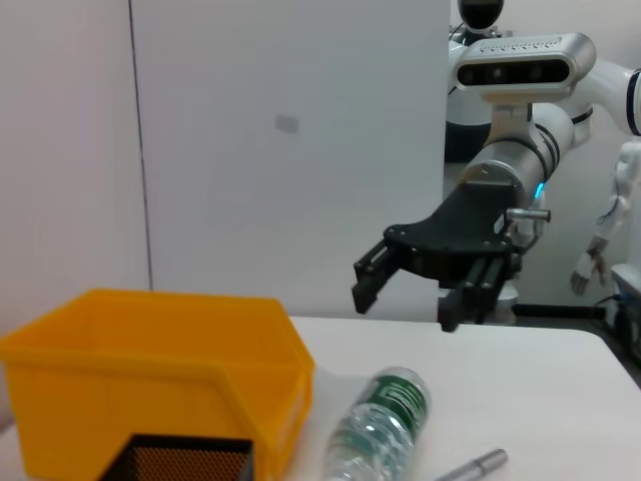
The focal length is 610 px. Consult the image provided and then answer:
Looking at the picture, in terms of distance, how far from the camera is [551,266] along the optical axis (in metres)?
2.785

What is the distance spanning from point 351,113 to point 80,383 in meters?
0.480

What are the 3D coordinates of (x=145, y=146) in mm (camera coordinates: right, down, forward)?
(-224, -129, 818)

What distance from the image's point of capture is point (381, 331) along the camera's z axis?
779 mm

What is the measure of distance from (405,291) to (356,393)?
9.46 inches

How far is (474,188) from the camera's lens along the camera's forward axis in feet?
1.420

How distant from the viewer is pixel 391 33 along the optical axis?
751mm

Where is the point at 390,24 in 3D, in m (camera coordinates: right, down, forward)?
(0.093, -0.267, 0.749)

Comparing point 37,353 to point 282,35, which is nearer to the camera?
point 37,353

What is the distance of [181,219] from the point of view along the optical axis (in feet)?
2.746

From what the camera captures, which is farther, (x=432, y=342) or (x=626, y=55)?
(x=626, y=55)

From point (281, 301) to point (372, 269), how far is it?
478 millimetres

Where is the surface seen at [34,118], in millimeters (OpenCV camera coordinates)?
(-273, -122, 604)

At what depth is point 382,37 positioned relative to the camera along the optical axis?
75.3 centimetres

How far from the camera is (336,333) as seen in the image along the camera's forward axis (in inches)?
30.49

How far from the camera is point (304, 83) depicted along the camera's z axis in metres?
0.776

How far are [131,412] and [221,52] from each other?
0.495 metres

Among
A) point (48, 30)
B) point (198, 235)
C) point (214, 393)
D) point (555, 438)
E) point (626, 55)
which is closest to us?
point (214, 393)

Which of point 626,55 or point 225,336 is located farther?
point 626,55

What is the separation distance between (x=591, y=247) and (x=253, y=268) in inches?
75.22

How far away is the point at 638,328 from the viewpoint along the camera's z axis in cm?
245.1

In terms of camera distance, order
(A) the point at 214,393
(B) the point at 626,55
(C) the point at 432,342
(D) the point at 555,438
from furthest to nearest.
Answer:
(B) the point at 626,55, (C) the point at 432,342, (D) the point at 555,438, (A) the point at 214,393

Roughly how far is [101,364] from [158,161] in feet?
1.438
